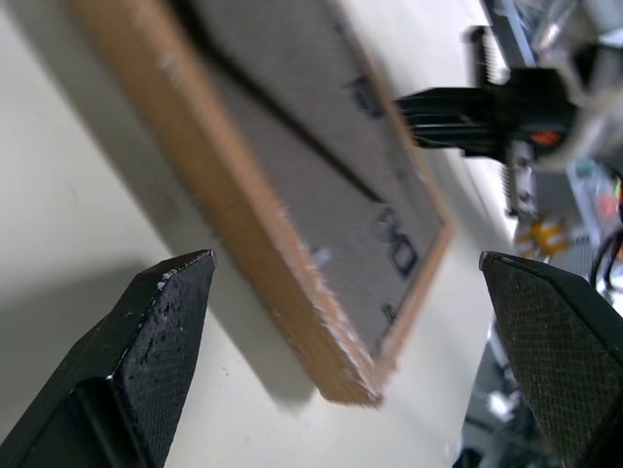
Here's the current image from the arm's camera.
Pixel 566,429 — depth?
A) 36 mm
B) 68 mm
B)
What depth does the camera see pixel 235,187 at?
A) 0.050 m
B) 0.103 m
B)
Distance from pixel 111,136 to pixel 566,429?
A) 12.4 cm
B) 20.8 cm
A)
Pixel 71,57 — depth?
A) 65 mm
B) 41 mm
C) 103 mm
C)
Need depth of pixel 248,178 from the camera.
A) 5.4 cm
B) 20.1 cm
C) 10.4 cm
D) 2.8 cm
C)
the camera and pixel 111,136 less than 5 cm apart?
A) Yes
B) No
B)
